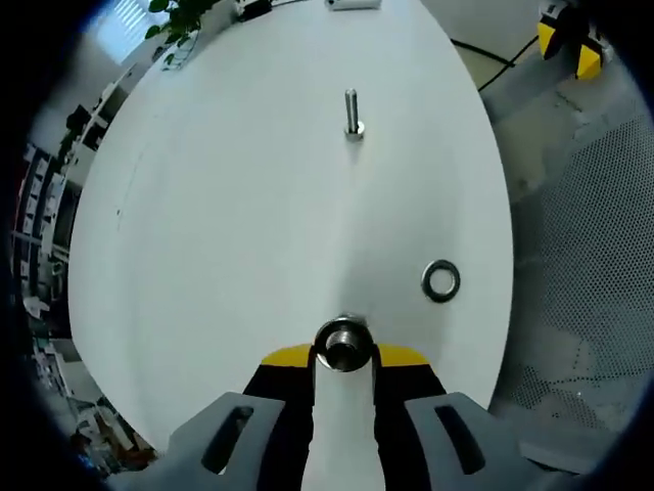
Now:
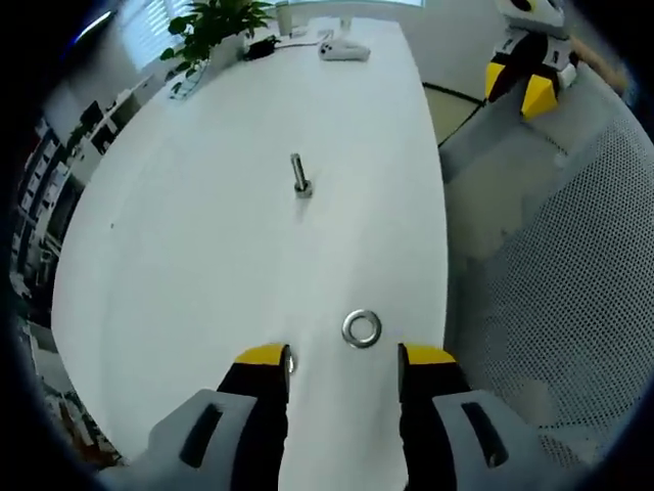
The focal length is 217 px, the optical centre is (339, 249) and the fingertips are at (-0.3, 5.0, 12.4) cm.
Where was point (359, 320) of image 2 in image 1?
[437, 272]
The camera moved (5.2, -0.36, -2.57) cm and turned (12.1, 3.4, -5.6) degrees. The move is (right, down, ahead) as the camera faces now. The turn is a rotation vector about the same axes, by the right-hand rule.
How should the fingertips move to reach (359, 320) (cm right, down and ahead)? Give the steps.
Same point in image 1: (437, 272)
Lens distortion: too large to triangulate
Depth by eye ≈ 19.4 cm
Right of the camera ≈ 1.8 cm
Down from the camera ≈ 6.7 cm
Offset = (right, down, depth) − fingertips = (1.8, 6.7, 19.4) − (-0.3, 5.0, 12.4) = (2.1, 1.7, 7.0) cm
Between the fingers? no
